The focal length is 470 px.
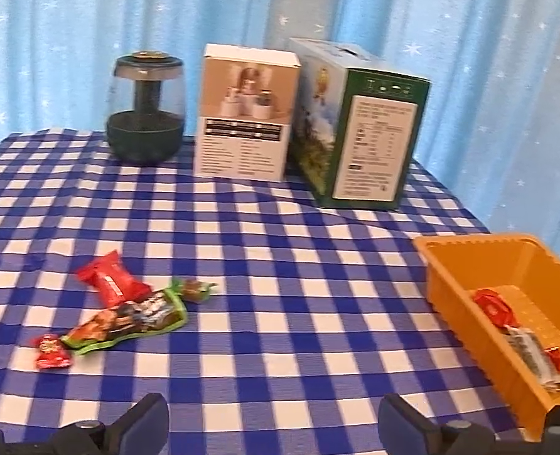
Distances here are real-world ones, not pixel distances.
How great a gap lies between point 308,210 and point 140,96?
0.999ft

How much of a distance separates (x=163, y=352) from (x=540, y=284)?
46.3 cm

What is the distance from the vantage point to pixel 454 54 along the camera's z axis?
0.833 m

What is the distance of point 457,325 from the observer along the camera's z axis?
0.455m

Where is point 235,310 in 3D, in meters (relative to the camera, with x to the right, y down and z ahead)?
(-0.044, 0.080, 0.449)

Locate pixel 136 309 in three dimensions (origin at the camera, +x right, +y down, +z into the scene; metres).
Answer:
(-0.128, 0.071, 0.400)

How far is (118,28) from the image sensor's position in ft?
2.859

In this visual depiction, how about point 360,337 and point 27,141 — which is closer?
point 360,337

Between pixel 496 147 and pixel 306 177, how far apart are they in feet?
1.657

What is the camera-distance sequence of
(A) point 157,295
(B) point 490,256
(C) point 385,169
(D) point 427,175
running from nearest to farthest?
1. (A) point 157,295
2. (B) point 490,256
3. (C) point 385,169
4. (D) point 427,175

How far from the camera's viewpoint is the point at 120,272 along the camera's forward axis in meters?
0.427

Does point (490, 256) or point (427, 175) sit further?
point (427, 175)

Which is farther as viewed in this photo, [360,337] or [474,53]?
[474,53]

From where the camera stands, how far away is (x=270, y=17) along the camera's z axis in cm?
79.9

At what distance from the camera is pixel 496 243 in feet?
1.758

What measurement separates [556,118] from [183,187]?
786 mm

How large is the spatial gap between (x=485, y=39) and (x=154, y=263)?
0.813 m

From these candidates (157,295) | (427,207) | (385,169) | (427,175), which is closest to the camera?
(157,295)

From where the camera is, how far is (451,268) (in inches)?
20.48

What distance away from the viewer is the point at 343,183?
64.4 cm

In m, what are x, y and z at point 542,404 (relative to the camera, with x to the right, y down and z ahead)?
(0.211, 0.135, 0.312)

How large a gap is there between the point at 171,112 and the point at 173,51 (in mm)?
273

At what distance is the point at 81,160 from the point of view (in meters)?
0.691
